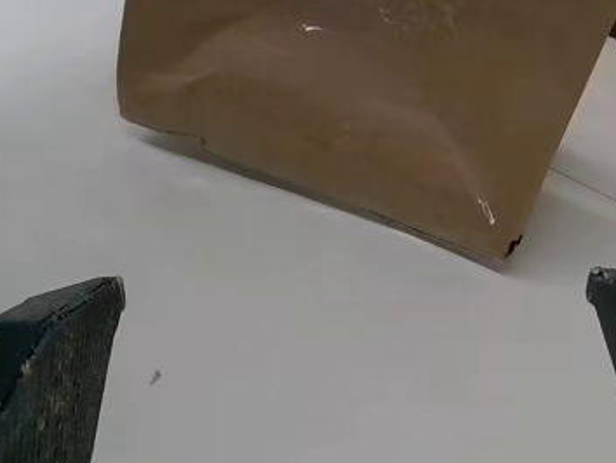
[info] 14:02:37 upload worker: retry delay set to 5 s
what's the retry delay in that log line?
5 s
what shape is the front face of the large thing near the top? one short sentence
it's roughly rectangular.
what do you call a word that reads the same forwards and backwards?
a palindrome
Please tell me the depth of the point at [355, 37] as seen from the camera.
About 276 mm
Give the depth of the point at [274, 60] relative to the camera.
About 292 mm
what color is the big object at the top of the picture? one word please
brown
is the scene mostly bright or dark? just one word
bright
